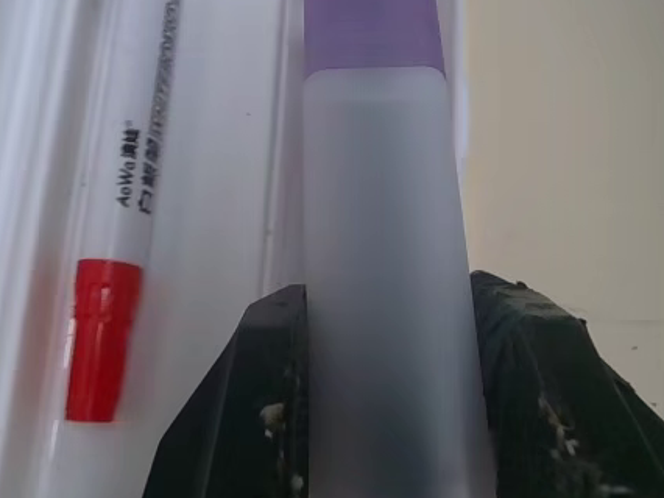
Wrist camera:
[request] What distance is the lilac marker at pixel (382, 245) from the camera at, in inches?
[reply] ~3.5 in
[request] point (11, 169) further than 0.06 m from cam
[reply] yes
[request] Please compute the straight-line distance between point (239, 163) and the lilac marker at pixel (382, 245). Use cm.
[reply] ~6.0 cm
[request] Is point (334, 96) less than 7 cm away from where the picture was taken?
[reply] no
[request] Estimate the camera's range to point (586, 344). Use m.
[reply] ~0.071 m
